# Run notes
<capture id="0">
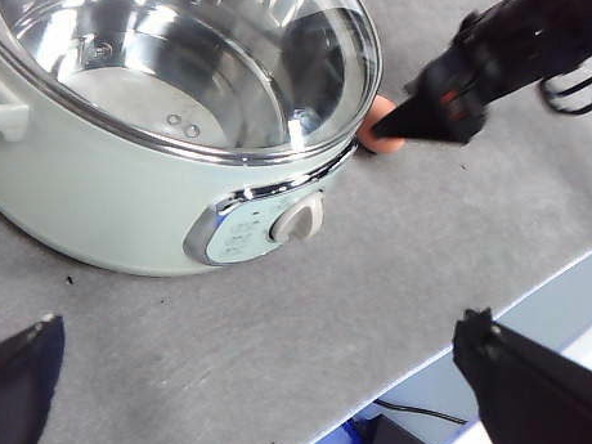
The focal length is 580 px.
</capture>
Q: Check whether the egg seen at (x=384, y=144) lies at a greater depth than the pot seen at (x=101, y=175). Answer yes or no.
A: yes
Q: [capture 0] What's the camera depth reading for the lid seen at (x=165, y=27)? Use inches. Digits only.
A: 16.7
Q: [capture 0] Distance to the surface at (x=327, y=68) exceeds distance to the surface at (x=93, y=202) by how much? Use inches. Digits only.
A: 3.9
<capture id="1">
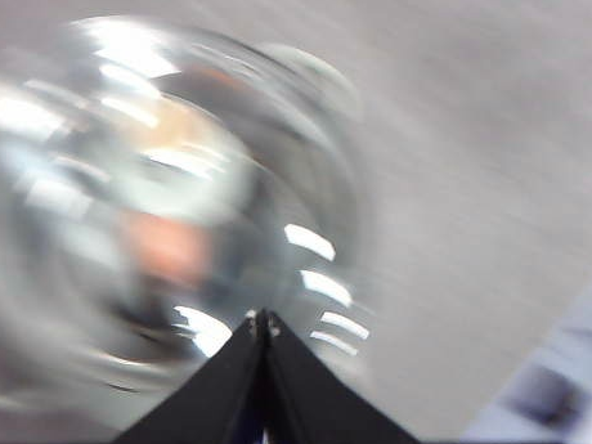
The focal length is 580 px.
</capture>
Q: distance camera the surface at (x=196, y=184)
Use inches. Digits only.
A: 11.9
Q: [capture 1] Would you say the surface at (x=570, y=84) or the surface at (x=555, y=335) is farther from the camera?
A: surface at (x=570, y=84)
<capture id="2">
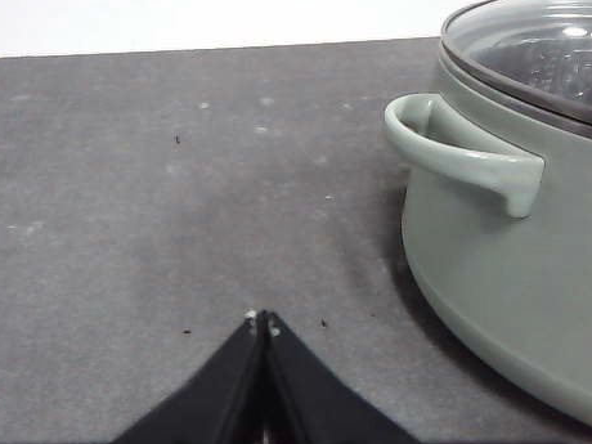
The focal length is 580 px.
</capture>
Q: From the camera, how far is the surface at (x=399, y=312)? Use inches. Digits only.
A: 12.7
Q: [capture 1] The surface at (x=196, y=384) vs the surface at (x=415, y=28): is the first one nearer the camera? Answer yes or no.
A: yes
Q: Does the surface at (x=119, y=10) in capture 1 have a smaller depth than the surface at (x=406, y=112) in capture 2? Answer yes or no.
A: no
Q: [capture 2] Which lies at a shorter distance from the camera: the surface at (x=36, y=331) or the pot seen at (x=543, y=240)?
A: pot seen at (x=543, y=240)
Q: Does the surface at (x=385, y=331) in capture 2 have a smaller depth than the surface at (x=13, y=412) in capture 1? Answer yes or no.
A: yes
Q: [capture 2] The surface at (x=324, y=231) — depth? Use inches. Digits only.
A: 15.3
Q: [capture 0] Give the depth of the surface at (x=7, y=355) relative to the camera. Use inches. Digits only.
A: 4.1
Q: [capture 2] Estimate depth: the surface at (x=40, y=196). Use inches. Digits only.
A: 16.5
